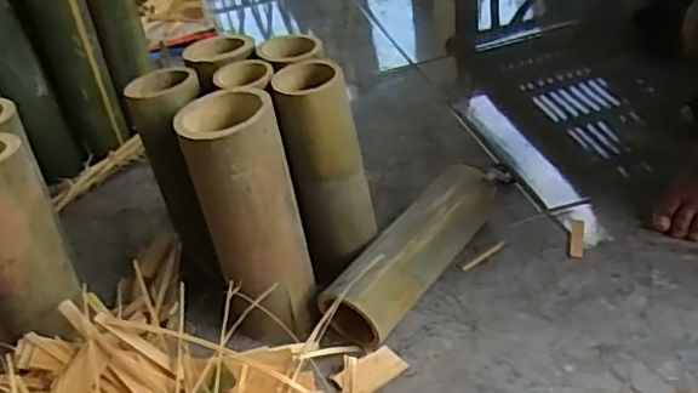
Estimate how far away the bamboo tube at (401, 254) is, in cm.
82.0
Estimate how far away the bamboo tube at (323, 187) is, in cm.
78.0
